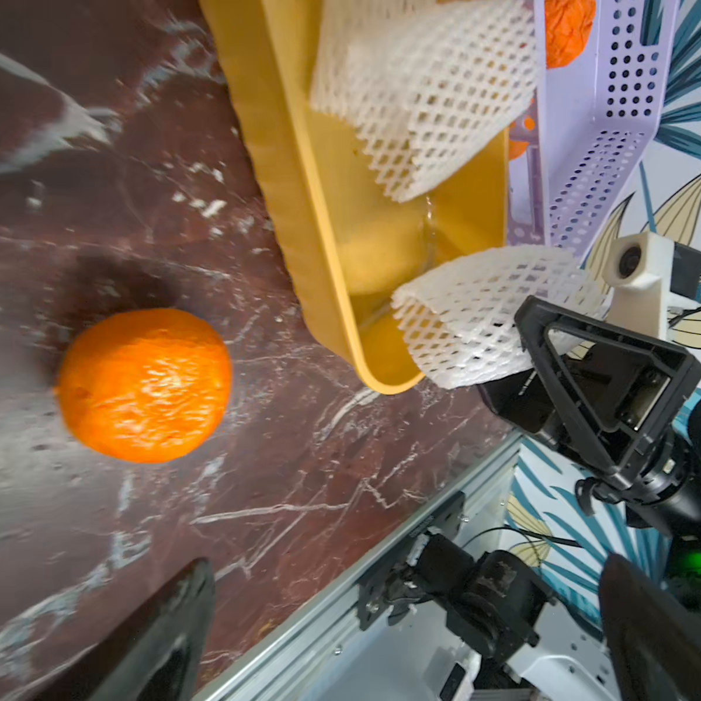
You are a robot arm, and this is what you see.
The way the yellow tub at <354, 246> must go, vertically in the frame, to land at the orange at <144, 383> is down.
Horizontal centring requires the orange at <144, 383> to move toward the right.
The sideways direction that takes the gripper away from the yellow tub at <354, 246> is right.
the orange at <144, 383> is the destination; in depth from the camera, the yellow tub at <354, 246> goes closer
